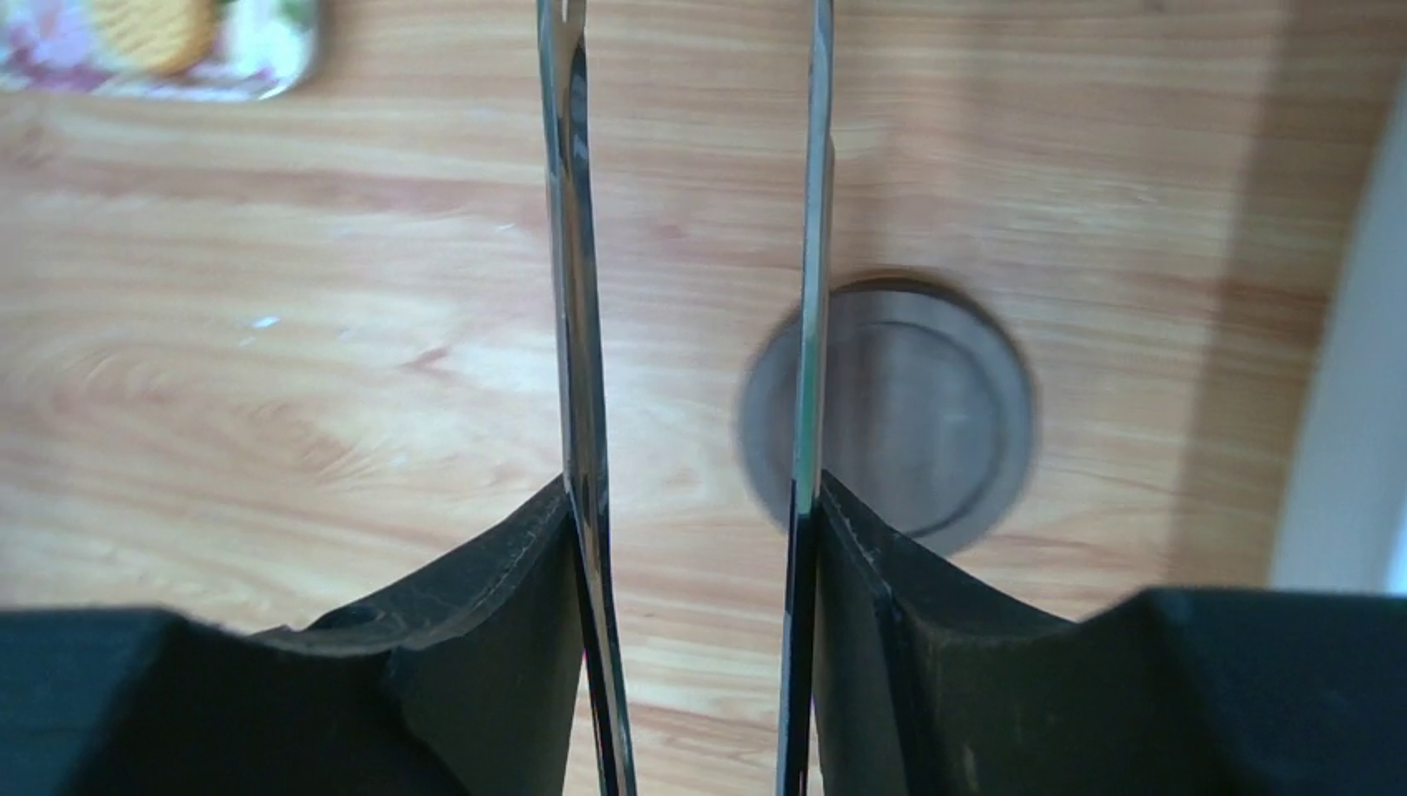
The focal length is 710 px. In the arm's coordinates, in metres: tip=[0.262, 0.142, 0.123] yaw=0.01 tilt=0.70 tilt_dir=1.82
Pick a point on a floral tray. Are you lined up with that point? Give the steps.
Floral tray: pixel (80, 45)
Going straight down, the gripper lands at: (730, 401)
Error right in the picture: about -0.261 m
Error up in the picture: about 0.129 m
Picture right, in the arm's axes = (cos(yaw), sin(yaw)) = (cos(0.01), sin(0.01)) = (1.000, 0.010)
Picture up, in the arm's axes = (-sin(yaw), cos(yaw)) = (-0.010, 1.000)
Move = error right * picture right + error up * picture up = -0.261 * (1.000, 0.010) + 0.129 * (-0.010, 1.000) = (-0.262, 0.126) m
Target = tip + move = (0.262, 0.142) + (-0.262, 0.126) = (0.000, 0.268) m
Length of the move = sqrt((-0.262)^2 + 0.126^2) = 0.291 m
Lined up (within 0.02 m)? 0.291 >= 0.02, so no
